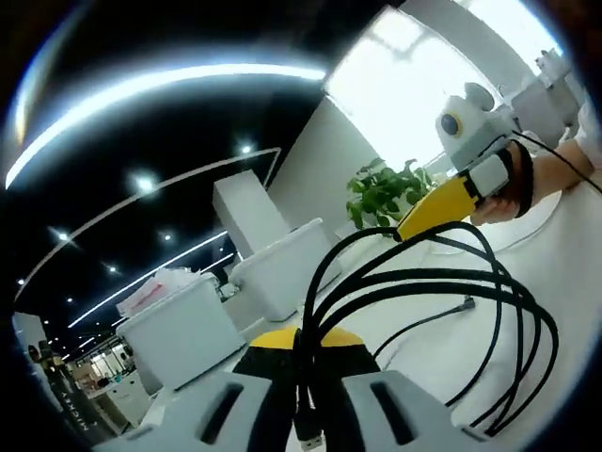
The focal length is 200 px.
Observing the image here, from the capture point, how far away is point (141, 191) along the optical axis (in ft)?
6.42

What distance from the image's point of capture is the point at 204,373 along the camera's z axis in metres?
0.47

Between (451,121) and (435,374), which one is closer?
(435,374)

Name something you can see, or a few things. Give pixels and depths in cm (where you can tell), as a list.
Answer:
- black data cable (499, 310)
- white desktop (574, 272)
- green plant (385, 193): 76.0 cm
- USB plug (309, 435)

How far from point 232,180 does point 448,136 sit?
3.38m

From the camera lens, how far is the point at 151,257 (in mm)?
3774

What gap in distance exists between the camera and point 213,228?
4.71 meters

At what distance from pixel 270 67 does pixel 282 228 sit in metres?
2.35

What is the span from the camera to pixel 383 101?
79.38 inches

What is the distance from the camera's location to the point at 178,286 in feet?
1.71

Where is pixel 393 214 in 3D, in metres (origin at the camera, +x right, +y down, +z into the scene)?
(0.379, -0.067, 0.821)

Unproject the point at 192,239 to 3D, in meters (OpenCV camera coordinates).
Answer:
(-2.941, 0.258, 4.452)

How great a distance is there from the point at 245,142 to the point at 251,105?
735 millimetres

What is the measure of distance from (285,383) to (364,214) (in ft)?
3.07

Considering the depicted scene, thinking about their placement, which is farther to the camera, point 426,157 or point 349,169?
point 349,169

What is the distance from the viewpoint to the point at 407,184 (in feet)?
2.43

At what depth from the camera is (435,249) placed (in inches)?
14.55

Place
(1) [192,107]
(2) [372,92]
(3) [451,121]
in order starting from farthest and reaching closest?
(2) [372,92] > (1) [192,107] > (3) [451,121]
